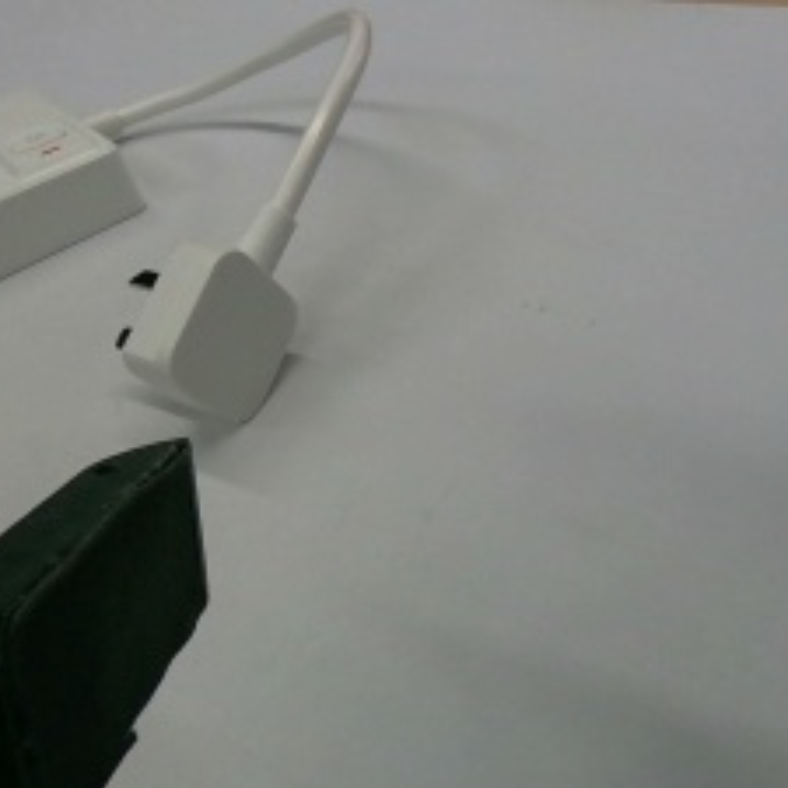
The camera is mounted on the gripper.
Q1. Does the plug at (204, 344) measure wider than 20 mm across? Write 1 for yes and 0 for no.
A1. 1

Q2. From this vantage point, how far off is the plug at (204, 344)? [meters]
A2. 0.175 m.

